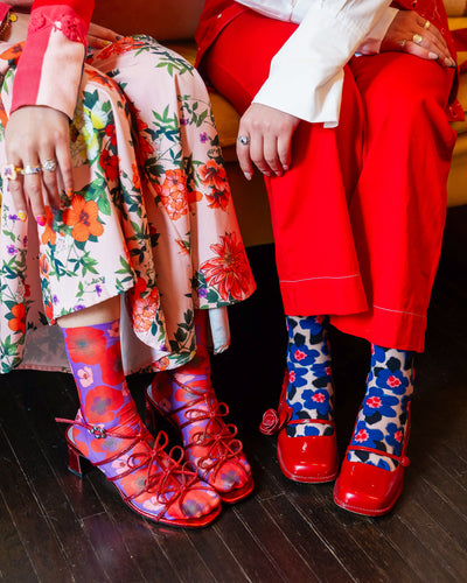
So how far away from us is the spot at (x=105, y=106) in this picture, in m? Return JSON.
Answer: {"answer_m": 1.35}
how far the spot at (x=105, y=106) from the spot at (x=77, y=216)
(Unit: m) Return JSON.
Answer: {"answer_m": 0.14}
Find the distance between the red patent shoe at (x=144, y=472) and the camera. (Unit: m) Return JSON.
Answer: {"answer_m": 1.50}
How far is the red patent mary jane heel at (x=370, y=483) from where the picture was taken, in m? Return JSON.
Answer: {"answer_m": 1.50}
